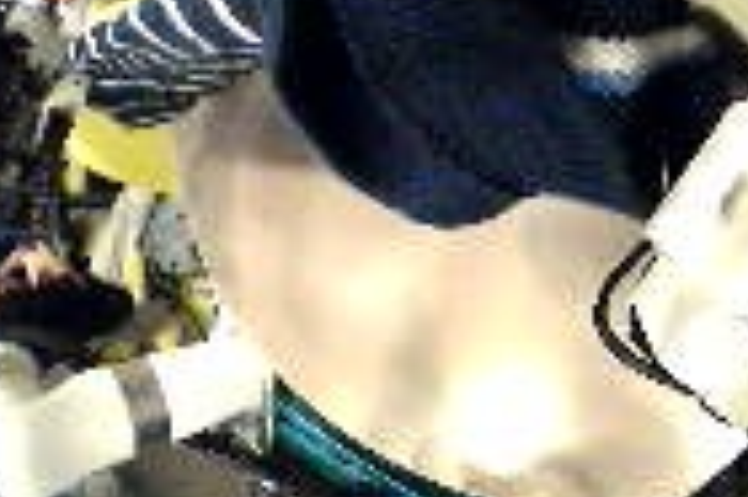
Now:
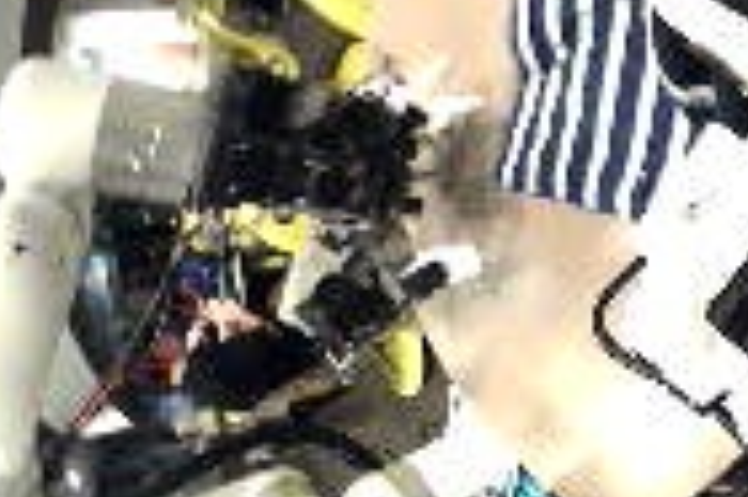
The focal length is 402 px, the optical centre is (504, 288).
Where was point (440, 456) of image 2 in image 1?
[184, 358]
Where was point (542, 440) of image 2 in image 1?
[279, 316]
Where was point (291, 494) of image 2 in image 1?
[12, 370]
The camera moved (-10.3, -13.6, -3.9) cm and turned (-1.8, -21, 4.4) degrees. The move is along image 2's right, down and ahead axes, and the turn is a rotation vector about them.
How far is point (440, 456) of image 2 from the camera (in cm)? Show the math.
Match in image 1: (184, 358)
Lens distortion: too large to triangulate
Estimated depth ≈ 49.7 cm
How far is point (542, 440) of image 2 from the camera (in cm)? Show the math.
Match in image 1: (279, 316)
Lens distortion: too large to triangulate
Estimated depth ≈ 40.3 cm
